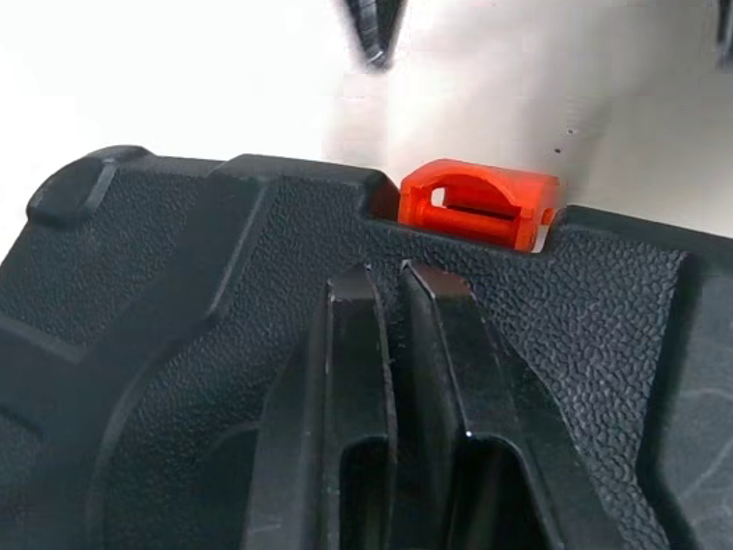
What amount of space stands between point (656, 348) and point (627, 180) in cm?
6.8

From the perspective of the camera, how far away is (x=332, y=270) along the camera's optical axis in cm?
11.2

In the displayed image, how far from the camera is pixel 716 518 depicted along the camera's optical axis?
81 mm

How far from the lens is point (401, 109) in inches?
6.66

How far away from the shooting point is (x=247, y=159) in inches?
5.22

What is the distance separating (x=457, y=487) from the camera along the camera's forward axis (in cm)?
6.5

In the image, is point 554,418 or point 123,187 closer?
point 554,418

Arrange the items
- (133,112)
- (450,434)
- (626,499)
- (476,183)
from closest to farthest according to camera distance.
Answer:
(450,434) → (626,499) → (476,183) → (133,112)

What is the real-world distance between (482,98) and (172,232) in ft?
0.319

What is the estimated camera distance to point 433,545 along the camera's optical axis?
0.077 meters

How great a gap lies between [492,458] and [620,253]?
0.052m

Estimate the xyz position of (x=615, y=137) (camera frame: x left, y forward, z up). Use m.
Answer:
(-0.067, 0.150, 0.037)

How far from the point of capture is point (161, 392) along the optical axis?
0.375 feet

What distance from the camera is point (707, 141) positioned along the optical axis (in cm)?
14.4

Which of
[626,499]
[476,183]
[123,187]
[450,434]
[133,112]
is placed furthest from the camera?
[133,112]

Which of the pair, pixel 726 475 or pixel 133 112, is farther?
pixel 133 112

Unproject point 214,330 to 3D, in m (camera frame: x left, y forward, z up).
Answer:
(0.032, 0.116, -0.012)

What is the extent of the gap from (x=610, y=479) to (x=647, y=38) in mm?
128

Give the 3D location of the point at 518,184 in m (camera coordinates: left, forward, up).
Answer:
(-0.029, 0.107, 0.017)

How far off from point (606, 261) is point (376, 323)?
4.6cm

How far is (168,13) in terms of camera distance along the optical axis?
0.209 meters

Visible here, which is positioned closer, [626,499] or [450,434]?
[450,434]
